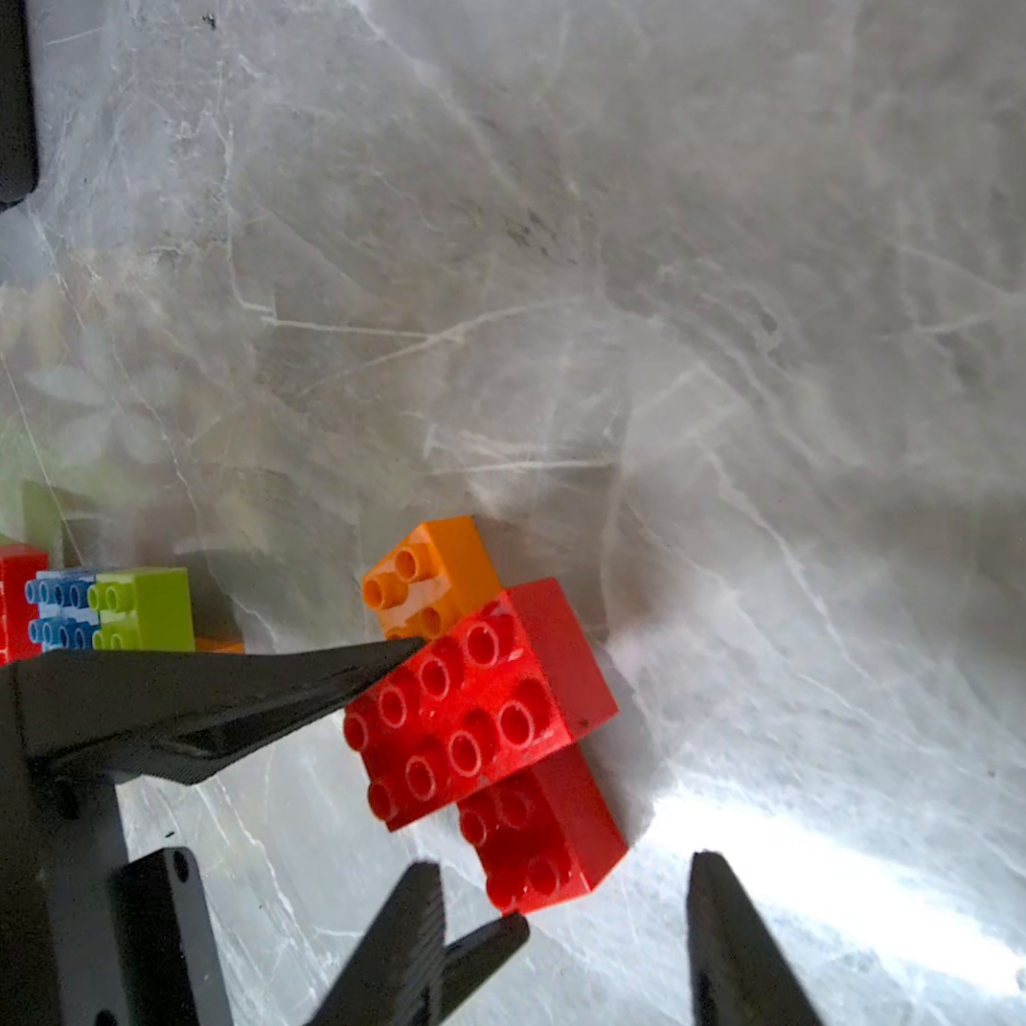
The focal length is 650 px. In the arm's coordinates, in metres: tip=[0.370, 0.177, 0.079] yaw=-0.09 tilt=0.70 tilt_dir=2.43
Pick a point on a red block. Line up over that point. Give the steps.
Red block: pixel (500, 695)
Going straight down, the gripper lands at: (716, 744)
Error right in the image ≈ -0.033 m
Error up in the image ≈ 0.014 m
Image right, in the arm's axes = (cos(yaw), sin(yaw)) = (cos(-0.09), sin(-0.09)) = (0.996, -0.090)
Image up, in the arm's axes = (-sin(yaw), cos(yaw)) = (0.090, 0.996)
Move = error right × image right + error up × image up = -0.033 × (0.996, -0.090) + 0.014 × (0.090, 0.996) = (-0.032, 0.017) m
Goal = tip + move = (0.370, 0.177) + (-0.032, 0.017) = (0.338, 0.194) m
Length of the move = √((-0.032)² + 0.017²) = 0.036 m
Already lined up (within 0.02 m)? 0.036 ≥ 0.02, so no
